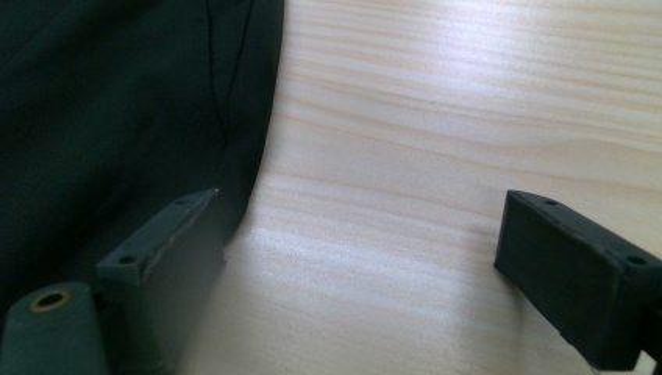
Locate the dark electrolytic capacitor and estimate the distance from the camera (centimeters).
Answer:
I can't answer that: there isn't a dark electrolytic capacitor in the photo.
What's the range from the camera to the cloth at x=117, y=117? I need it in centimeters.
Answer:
11.6 centimetres
